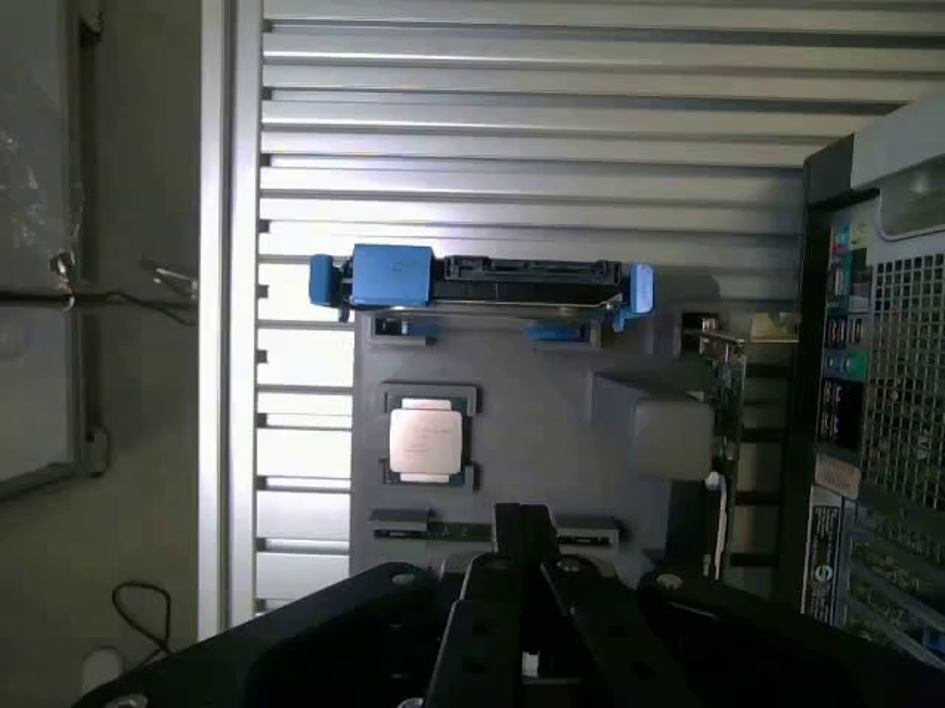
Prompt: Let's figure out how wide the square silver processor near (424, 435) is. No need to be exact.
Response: Measured across, the square silver processor near (424, 435) comes to 4 cm.

